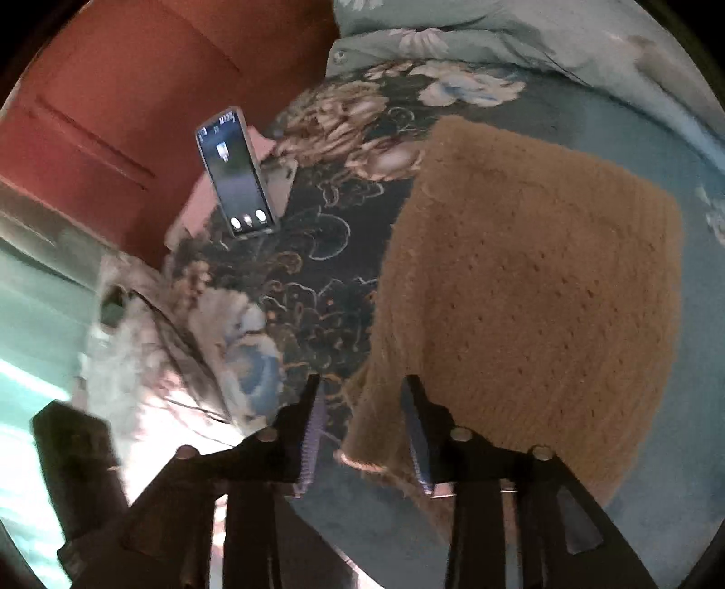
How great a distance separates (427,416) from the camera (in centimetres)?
9.0

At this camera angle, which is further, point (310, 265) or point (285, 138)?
point (285, 138)

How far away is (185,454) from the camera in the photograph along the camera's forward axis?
0.064 meters

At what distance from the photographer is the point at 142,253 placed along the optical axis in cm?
42.2

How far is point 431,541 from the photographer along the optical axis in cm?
15.7

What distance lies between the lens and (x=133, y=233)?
390mm

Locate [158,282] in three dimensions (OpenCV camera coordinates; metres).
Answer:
(-0.351, -0.052, 0.392)

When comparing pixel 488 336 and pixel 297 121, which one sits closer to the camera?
pixel 488 336

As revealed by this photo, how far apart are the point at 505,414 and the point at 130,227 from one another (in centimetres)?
61.6

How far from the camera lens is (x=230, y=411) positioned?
0.921ft

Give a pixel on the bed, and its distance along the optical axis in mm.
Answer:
(316, 271), 284 mm

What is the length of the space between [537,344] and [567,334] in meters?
0.023

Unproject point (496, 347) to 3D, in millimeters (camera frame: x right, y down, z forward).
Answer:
(80, 21, 149)

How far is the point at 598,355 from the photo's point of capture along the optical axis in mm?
123

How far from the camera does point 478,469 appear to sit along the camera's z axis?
2.50 inches

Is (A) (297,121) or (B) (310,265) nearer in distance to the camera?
(B) (310,265)

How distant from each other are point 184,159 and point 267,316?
1.309 feet

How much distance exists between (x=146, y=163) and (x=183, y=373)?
41.6 centimetres
